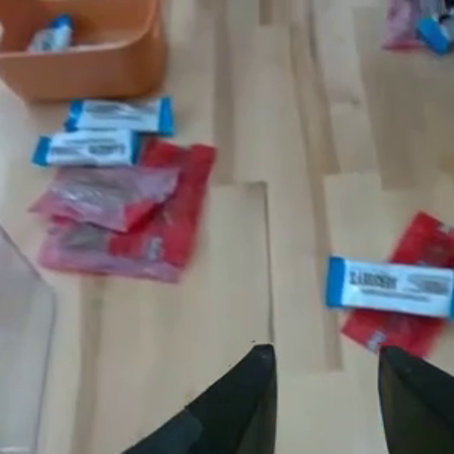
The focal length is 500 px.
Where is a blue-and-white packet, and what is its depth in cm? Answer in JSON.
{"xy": [94, 113], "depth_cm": 41.8}
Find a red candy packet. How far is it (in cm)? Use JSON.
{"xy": [107, 196], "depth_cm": 37.9}
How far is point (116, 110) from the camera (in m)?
0.42
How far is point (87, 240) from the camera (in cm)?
36.8
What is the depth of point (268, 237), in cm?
36.4
